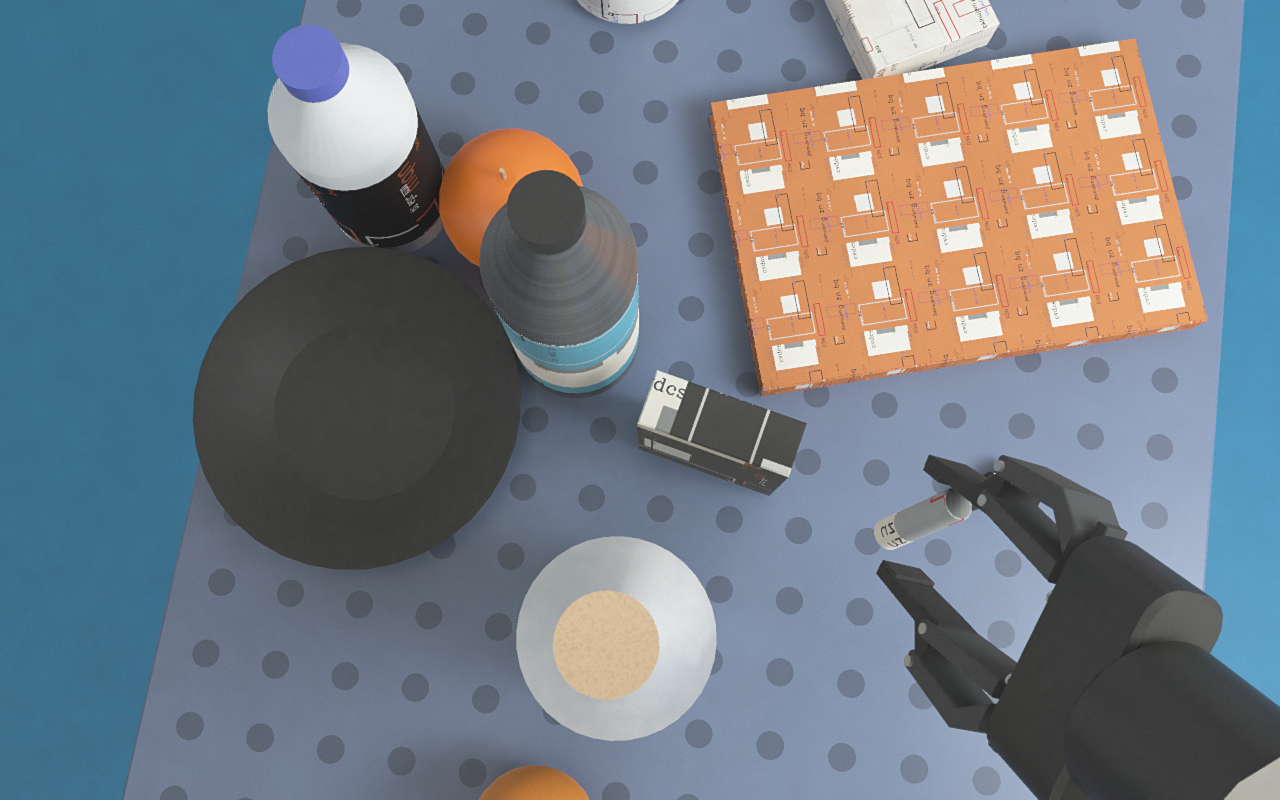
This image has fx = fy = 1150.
**Question:** From the camera, how far is the spot at (1056,646)?
**Answer:** 0.388 meters

**Question:** Along the viewing direction, how far away is the bottle seen at (616,638)?
**Answer:** 0.324 meters

**Question:** Camera distance of the spot at (199,170)?
**Answer:** 1.388 meters

**Question:** quick q: the battery seen at (922,519) farther from cam than the spot at (432,182)?
**Answer:** No

**Question:** Along the viewing direction, how far away is the plate seen at (356,408)?
**Answer:** 0.639 meters

